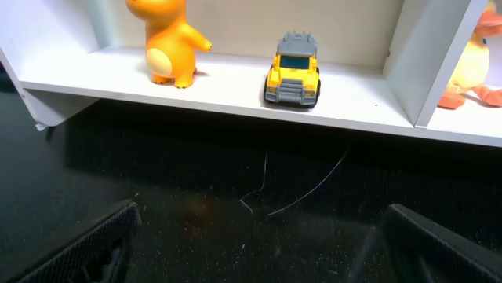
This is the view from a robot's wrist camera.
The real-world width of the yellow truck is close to 5.2 centimetres.
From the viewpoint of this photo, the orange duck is 30.7 centimetres away.
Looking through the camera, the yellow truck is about 26.8 centimetres away.
